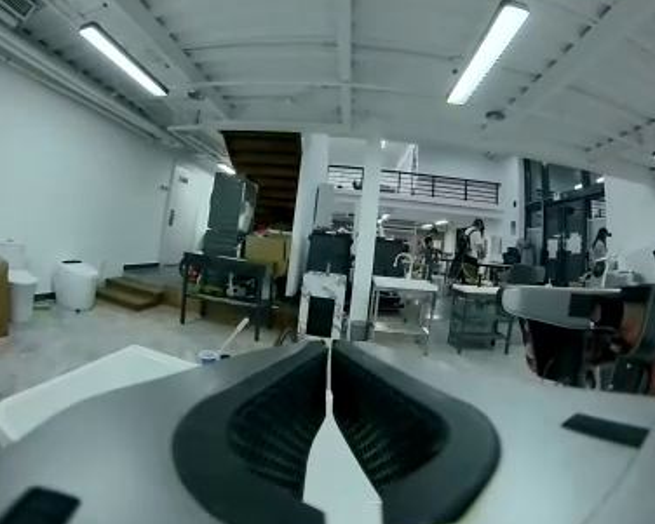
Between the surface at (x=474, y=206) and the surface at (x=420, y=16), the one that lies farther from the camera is the surface at (x=474, y=206).
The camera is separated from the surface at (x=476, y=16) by 4.1 ft.
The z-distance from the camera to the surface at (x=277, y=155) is 13.2 ft.
